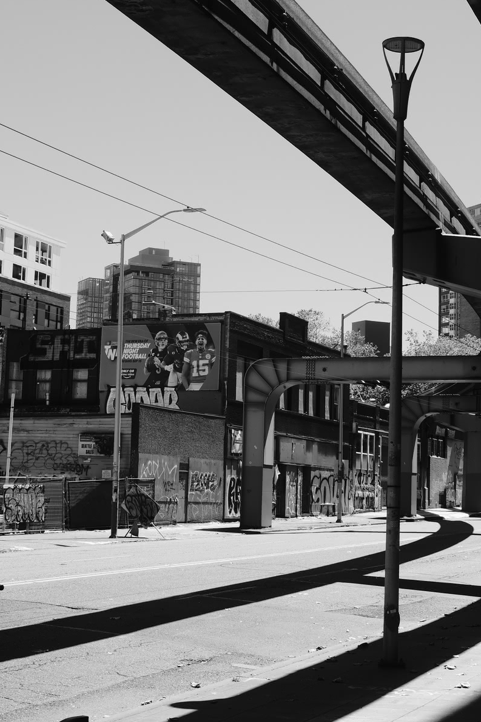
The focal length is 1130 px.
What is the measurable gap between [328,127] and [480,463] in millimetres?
47933

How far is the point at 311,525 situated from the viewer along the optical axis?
4727 centimetres

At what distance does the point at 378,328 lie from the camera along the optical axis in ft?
158

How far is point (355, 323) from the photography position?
2870 inches

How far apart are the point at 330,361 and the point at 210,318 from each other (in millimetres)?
18751

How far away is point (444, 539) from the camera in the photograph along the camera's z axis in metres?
35.8

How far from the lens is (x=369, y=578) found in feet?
71.9

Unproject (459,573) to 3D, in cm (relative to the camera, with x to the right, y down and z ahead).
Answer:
(452, 437, 2352)

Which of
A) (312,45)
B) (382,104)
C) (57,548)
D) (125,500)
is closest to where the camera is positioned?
(312,45)

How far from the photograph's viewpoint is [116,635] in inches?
534

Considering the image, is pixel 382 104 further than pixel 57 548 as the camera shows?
No

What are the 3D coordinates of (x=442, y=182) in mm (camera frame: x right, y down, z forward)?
(4151, -3671, 23160)

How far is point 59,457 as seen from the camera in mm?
50319

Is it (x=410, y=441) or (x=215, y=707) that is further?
(x=410, y=441)

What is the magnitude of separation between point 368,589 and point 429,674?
374 inches

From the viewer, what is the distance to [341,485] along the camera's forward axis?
168 feet

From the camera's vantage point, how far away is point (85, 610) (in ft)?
51.2

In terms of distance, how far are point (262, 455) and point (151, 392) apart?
1793cm

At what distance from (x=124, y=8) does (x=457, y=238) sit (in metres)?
11.2

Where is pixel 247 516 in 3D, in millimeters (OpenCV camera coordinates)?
(242, 5609, 41287)

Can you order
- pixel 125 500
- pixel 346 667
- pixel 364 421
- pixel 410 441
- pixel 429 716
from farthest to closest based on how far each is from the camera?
1. pixel 364 421
2. pixel 410 441
3. pixel 125 500
4. pixel 346 667
5. pixel 429 716

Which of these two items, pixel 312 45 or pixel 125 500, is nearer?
pixel 312 45

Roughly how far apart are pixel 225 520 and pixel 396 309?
41251 mm
